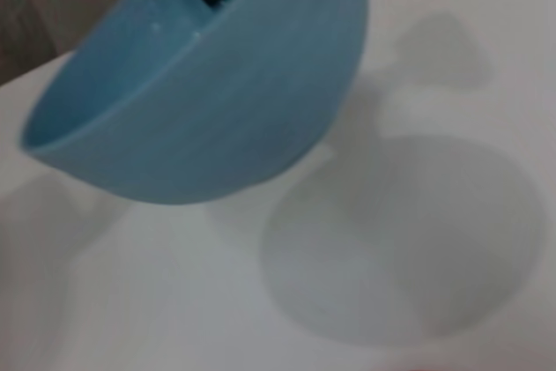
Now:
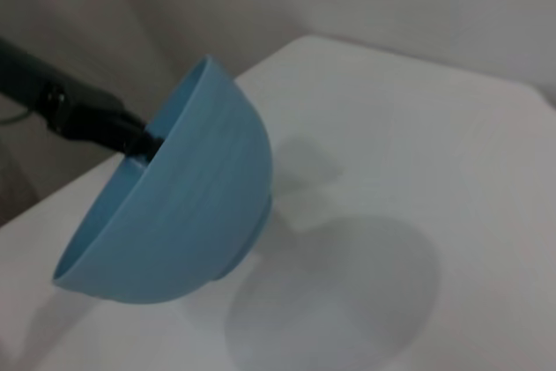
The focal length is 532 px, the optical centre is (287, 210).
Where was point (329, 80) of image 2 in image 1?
out of view
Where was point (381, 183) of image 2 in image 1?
[483, 86]
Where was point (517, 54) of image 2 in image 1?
out of view
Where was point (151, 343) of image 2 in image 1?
[187, 238]
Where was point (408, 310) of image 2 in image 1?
[515, 247]
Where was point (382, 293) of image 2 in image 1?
[481, 221]
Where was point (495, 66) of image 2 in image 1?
out of view
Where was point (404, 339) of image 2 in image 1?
[509, 282]
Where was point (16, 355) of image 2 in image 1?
[27, 228]
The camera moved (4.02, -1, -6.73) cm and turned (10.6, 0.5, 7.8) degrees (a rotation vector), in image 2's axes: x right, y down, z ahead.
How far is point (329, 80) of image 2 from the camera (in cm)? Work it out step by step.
In image 1: out of view, so can't triangulate
Depth by eye ≈ 59.3 cm
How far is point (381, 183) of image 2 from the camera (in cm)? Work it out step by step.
In image 1: (483, 86)
Lens distortion: small
With the camera's turn undone = (483, 86) rotated by (-10.6, -0.5, -7.8) degrees = (461, 162)
Disparity in x = 461 - 381 = 80 px
Pixels from centre = 461 - 287 = 174 px
Depth = (focal length × move right - pixels from centre × move ahead) / disparity = (532 × 4.02 - 174 × (-6.73)) / 80 = (2138.64 - (-1171.02)) / 80 = 3309.66 / 80 = 41.4 cm
